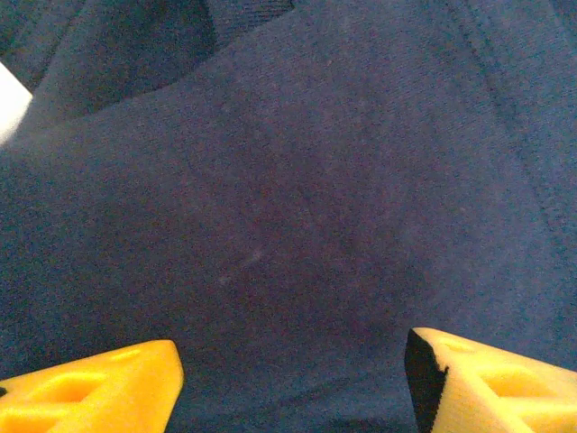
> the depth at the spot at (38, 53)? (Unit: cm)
8.6 centimeters
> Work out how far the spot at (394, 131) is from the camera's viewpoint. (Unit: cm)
10.0 centimeters
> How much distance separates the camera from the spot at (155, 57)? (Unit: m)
0.092 meters
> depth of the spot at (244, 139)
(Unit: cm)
9.5 centimeters
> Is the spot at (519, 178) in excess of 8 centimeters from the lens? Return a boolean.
true
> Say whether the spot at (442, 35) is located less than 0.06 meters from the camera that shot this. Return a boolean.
false
